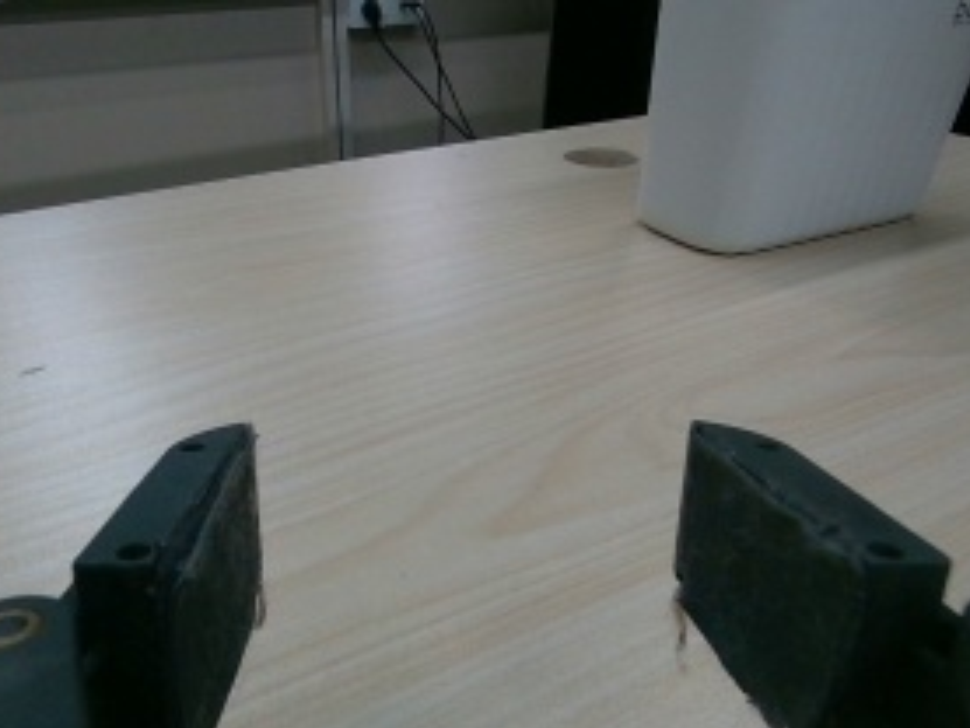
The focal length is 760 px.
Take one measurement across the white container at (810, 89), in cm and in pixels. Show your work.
Actual span ≈ 13.8 cm
Edge pixels: (649, 126), (947, 126)
Span in the image = 947 - 649 = 298 px
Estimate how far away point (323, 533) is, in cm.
19.2
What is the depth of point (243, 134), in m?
1.558
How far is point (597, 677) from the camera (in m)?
0.154
